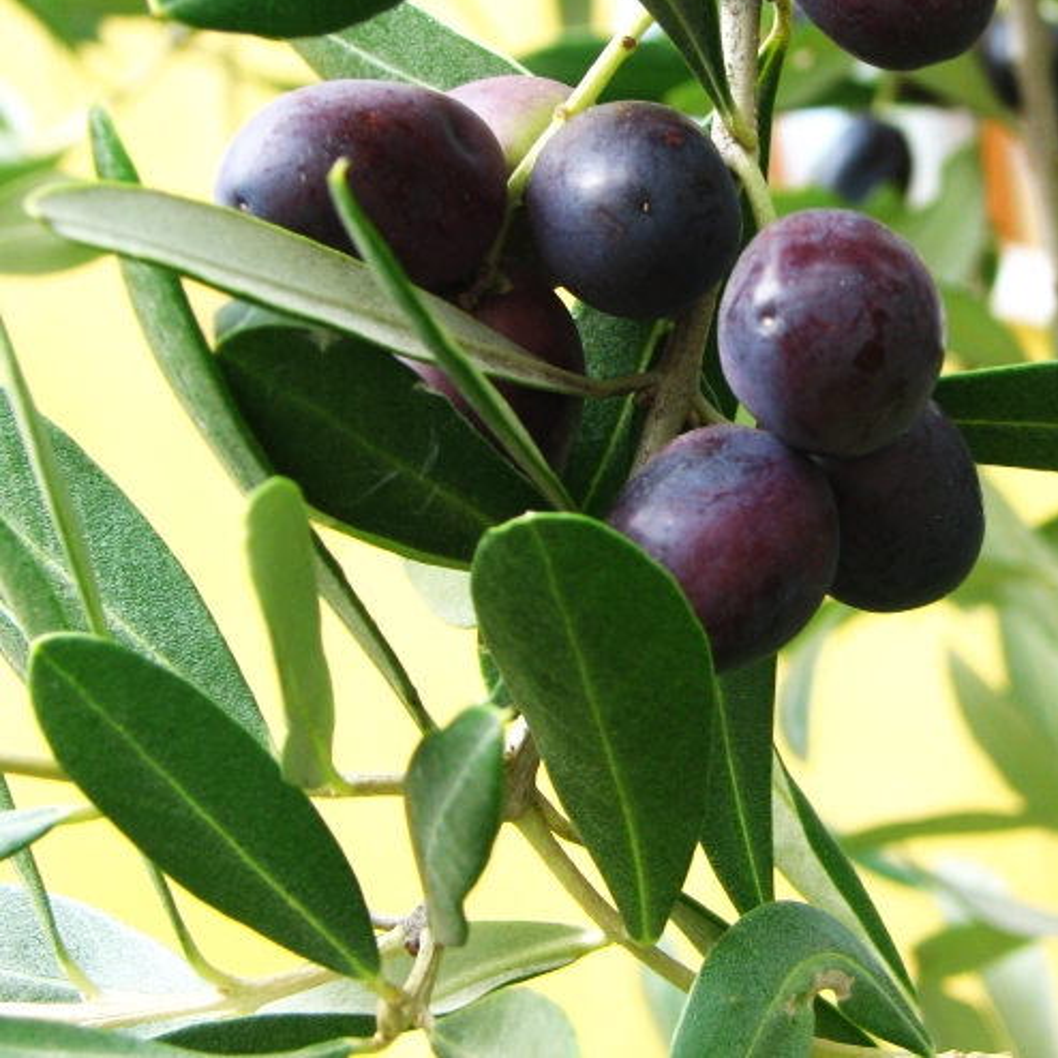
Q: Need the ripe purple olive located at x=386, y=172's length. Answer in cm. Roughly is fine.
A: 2 cm
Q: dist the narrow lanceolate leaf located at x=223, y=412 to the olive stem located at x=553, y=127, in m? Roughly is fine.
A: 0.04 m
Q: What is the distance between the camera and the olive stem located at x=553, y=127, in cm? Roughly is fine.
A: 19 cm
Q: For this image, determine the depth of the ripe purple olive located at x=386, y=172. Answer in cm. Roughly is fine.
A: 18 cm
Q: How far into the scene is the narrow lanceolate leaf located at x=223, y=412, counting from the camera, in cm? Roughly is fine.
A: 17 cm
